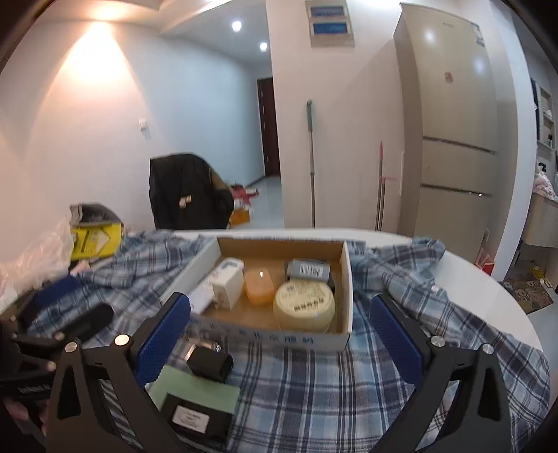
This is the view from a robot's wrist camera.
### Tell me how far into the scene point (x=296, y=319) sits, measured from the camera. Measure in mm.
210

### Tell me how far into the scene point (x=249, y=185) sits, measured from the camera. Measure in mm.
3912

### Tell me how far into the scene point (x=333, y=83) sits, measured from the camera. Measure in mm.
1214

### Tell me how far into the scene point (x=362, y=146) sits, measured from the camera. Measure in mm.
1351

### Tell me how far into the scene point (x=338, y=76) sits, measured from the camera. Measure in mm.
1177

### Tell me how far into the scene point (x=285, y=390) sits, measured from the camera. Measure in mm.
173

